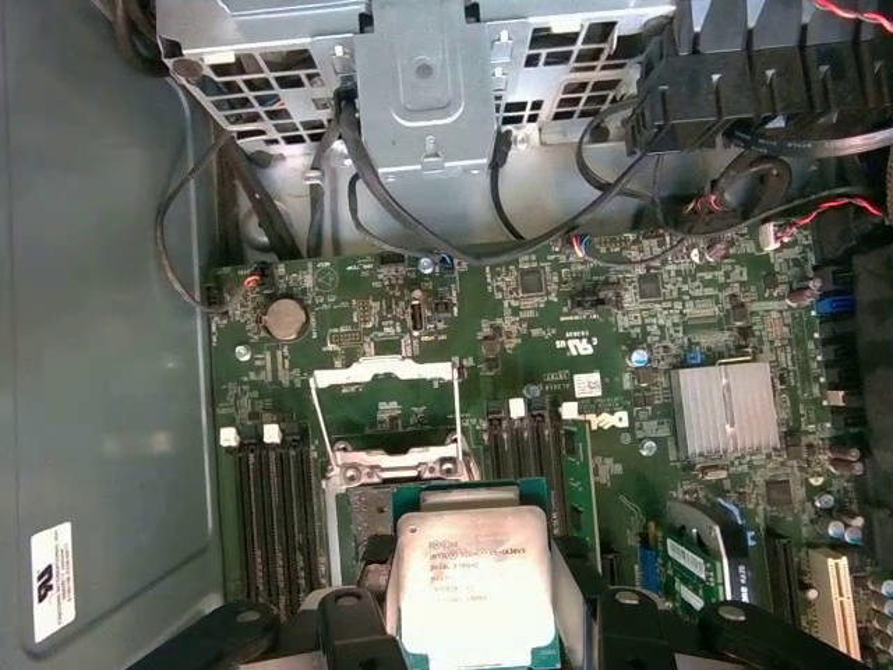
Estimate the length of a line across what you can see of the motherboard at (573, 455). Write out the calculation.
True size ≈ 31.0 cm
Edge pixels: (217, 469), (857, 444)
Size in the image = √((857 − 217)² + (469 − 444)²) = 640 px
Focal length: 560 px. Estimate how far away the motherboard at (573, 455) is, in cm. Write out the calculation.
Distance from the camera = focal length × true size ÷ size in the image = 560 × 31.0 ÷ 640 = 27.1 cm
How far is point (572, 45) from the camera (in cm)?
22.1
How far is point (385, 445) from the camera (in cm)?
27.1
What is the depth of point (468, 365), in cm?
27.3
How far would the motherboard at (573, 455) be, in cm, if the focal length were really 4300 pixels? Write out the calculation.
Distance from the camera = focal length × true size ÷ size in the image = 4300 × 31.0 ÷ 640 = 208.3 cm
